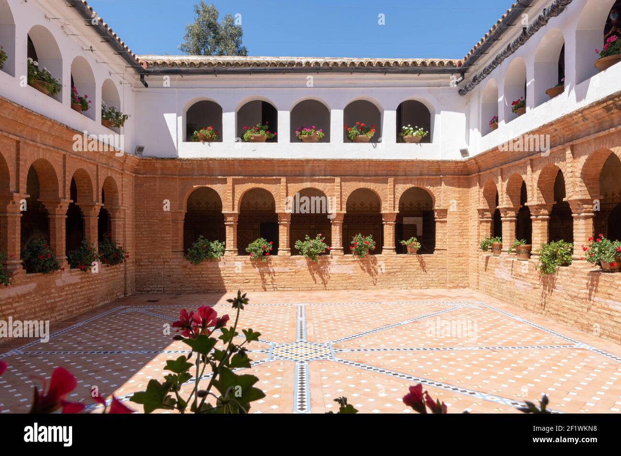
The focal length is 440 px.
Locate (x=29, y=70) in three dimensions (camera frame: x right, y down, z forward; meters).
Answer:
(-5.93, -3.34, 9.27)

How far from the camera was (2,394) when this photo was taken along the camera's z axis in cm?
565

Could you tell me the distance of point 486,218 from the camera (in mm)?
14391

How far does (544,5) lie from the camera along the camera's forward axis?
1004cm

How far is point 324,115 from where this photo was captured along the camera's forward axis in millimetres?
17250

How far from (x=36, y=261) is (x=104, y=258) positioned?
3.03 meters

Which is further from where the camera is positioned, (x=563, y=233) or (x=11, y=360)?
(x=563, y=233)

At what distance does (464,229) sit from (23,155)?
42.3 ft

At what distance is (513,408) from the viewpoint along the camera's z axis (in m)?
5.19

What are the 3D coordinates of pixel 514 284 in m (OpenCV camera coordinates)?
(5.70, 1.58, 12.27)

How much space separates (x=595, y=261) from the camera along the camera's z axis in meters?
8.91

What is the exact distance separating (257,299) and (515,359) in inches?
311

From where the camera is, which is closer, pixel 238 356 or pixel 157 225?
pixel 238 356

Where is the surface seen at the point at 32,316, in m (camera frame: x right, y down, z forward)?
(-5.92, 1.88, 9.34)

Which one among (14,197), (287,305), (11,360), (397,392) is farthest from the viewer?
(287,305)

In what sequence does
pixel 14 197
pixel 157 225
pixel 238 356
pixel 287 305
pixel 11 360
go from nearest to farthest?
pixel 238 356 → pixel 11 360 → pixel 14 197 → pixel 287 305 → pixel 157 225

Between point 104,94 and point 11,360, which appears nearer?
point 11,360

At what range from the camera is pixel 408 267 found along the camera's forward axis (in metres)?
15.2

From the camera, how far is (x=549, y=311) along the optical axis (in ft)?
34.9

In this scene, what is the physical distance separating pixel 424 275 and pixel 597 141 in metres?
7.45

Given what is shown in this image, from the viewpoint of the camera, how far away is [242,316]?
10.9 meters

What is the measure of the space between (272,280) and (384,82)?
7711 millimetres

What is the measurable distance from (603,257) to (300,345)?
6206mm
